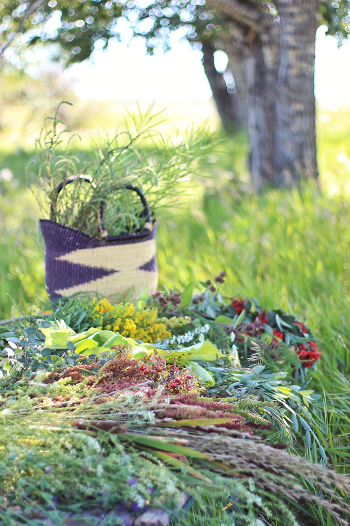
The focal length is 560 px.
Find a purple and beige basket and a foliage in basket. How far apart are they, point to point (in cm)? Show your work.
Purple and beige basket: pixel (100, 260), depth ~ 152.4 cm
Foliage in basket: pixel (112, 174), depth ~ 153.1 cm
Difference across the image ~ 23.9 cm
Depth difference = 153.1 - 152.4 = 0.7 cm
Total distance = sqrt(difference across the image**2 + depth difference**2) = sqrt(23.9**2 + 0.7**2) = 23.9 cm
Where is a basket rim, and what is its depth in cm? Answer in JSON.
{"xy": [109, 237], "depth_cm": 150.1}
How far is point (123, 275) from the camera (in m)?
1.567
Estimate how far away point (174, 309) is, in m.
1.541
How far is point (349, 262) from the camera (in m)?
2.107
